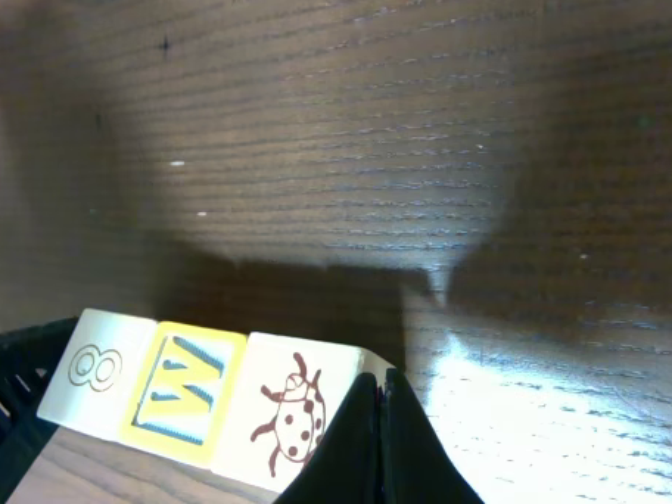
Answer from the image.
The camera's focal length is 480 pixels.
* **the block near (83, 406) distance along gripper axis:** 0.020 m
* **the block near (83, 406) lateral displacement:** 0.073 m left
